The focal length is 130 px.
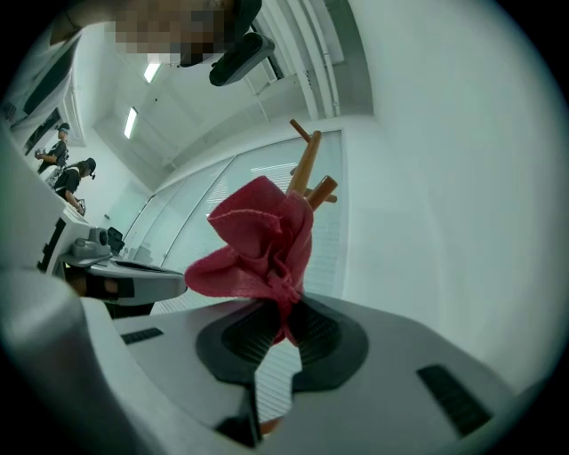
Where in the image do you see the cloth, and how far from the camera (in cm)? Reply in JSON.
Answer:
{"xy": [262, 245], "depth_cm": 10.1}

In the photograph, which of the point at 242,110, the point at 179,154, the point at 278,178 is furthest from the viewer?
the point at 179,154

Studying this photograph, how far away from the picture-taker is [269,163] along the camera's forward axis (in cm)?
86.2

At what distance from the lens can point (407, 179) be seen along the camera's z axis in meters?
0.42

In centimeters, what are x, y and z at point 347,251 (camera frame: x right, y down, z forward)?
(18.3, 7.7, 37.7)

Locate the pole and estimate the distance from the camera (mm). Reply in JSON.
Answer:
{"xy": [307, 169], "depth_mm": 253}

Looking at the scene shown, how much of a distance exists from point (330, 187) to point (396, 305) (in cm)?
34.6

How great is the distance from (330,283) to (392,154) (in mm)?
693

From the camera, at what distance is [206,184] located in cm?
104.7

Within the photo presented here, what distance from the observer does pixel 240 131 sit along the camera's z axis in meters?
1.72

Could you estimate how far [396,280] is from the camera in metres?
0.28

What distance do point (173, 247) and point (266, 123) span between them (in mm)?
1822

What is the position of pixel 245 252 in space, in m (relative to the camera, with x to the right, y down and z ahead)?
(-0.031, 0.021, 0.098)

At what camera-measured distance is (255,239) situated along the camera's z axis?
100 mm

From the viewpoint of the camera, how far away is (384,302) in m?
0.26

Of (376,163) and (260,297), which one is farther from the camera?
(376,163)

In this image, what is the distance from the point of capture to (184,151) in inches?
81.88

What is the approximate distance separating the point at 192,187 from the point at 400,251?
1.57m

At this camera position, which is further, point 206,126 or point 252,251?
point 206,126
